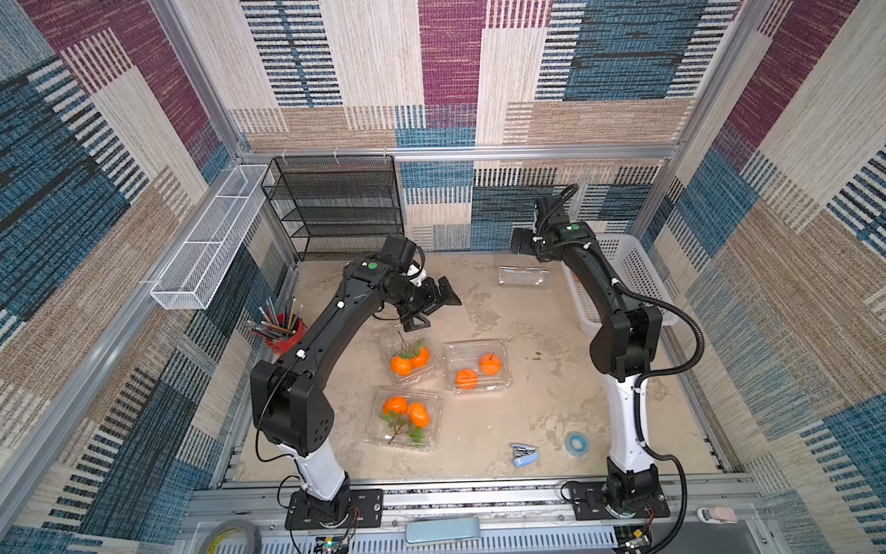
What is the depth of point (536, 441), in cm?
83.9
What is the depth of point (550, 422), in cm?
86.5
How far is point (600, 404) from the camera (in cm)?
89.0
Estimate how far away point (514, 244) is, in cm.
91.0
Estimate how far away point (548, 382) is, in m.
0.941
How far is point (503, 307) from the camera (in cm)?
109.2
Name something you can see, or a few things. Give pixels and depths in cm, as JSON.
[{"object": "orange in middle container", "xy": [490, 364], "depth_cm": 91.3}, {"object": "blue tape roll", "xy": [577, 445], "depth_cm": 83.0}, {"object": "orange in middle container", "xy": [466, 378], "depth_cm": 88.8}]
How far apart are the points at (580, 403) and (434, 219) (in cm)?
70.2
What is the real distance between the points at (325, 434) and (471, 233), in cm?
85.0
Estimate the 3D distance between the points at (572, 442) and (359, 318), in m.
0.603
